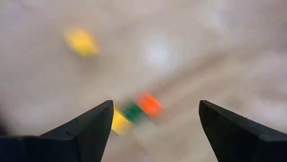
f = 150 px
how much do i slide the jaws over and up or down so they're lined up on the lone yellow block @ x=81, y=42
left 4.7 inches, up 1.3 inches
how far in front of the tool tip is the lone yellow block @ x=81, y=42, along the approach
6.5 inches
